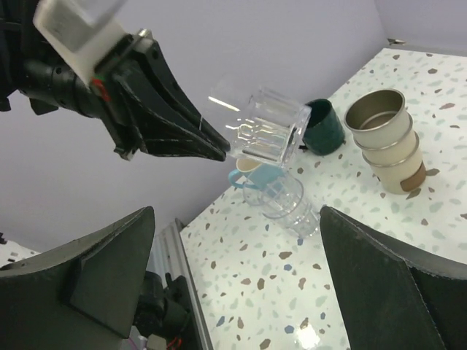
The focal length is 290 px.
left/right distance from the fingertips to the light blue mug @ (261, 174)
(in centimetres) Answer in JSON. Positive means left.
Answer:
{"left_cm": -4.4}
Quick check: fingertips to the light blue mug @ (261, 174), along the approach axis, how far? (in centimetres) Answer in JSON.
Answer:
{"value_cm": 28.5}
